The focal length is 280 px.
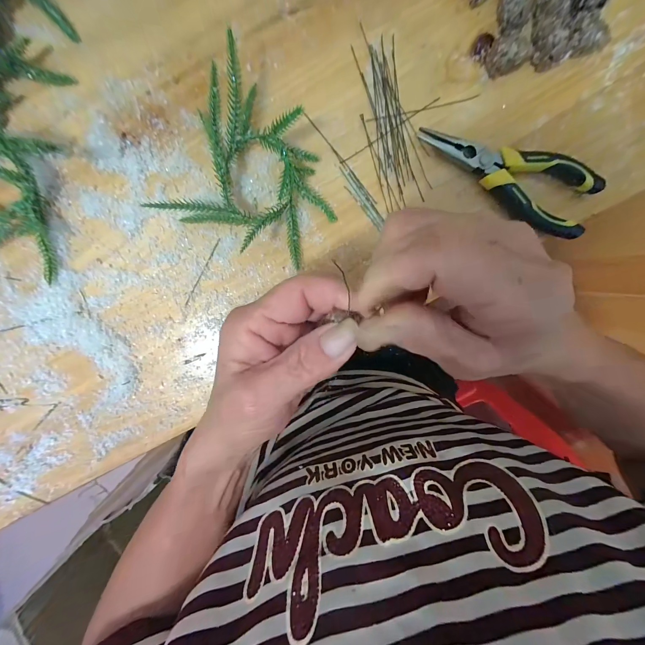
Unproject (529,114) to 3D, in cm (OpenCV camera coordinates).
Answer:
(18.1, -18.2, 24.7)

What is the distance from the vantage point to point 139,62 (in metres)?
0.228

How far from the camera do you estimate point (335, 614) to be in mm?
149

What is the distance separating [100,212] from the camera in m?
0.242

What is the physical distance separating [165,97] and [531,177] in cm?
31.5

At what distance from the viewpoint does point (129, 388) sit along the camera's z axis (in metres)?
0.265

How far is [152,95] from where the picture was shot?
0.231m

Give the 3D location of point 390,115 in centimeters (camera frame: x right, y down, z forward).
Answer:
(5.7, -17.5, 24.0)

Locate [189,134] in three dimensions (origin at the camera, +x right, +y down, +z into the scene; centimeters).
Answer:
(-11.2, -15.8, 23.7)

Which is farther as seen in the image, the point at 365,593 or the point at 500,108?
the point at 500,108

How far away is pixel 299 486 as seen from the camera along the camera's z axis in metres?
0.216

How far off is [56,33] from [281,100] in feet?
0.585

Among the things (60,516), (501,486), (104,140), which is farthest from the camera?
(60,516)

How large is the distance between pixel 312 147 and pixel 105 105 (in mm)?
171

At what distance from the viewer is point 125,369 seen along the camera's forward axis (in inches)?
10.33

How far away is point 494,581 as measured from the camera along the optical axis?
154 millimetres

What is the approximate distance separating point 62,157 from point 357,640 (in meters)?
0.386

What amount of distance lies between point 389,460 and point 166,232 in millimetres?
267

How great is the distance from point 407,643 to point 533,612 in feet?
0.209

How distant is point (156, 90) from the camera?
0.231 m

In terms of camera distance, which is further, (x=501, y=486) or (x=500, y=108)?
(x=500, y=108)

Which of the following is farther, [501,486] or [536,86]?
[536,86]

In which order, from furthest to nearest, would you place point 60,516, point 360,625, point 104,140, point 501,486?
point 60,516 > point 104,140 > point 501,486 > point 360,625
